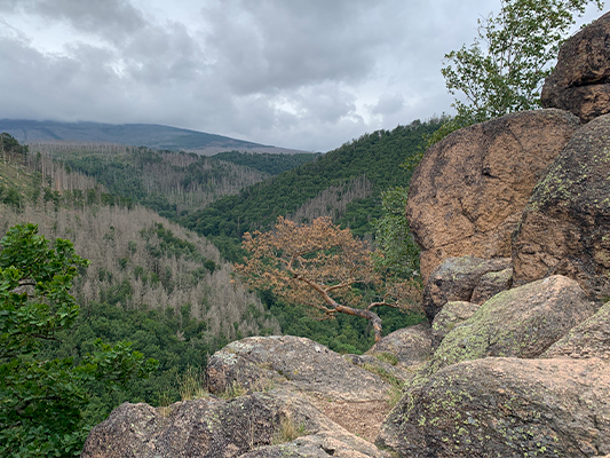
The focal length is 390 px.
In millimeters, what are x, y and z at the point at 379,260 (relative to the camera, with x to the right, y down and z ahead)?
(3302, 1401, 17207)

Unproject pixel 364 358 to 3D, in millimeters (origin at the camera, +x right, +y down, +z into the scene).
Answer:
(1485, 3246, 9672)

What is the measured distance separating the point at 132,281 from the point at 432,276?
77809 mm

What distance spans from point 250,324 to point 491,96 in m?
66.1

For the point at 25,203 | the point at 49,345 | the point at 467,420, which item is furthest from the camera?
the point at 25,203

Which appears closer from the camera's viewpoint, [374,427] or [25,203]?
[374,427]

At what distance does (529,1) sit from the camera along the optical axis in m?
15.7

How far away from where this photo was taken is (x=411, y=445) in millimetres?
3933

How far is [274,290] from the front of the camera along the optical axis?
18.0m

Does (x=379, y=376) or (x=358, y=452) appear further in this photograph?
(x=379, y=376)

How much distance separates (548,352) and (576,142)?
14.0 ft

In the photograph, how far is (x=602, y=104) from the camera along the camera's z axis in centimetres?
1010

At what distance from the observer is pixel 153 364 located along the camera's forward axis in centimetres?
951

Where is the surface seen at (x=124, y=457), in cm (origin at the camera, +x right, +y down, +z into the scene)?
(-247, 312, 526)

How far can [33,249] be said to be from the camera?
26.8 feet

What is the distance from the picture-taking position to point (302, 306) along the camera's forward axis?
18.8 meters

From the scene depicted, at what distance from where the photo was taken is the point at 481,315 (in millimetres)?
6209

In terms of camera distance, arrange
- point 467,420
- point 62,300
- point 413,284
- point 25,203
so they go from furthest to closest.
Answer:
point 25,203, point 413,284, point 62,300, point 467,420

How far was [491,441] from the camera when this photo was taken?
351cm

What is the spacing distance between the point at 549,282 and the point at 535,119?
6.44m

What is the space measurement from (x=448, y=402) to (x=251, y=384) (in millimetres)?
4271

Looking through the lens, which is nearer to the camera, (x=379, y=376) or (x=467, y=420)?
(x=467, y=420)

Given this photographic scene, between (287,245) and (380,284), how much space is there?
194 inches
